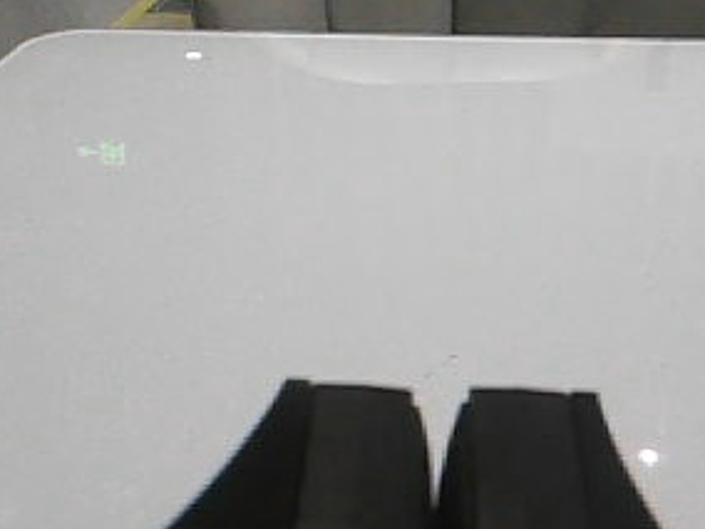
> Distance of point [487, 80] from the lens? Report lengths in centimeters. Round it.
79
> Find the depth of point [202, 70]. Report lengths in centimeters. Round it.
83
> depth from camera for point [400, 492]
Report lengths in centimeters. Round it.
10
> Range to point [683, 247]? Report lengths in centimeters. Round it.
57
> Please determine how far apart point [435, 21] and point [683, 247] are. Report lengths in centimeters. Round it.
63
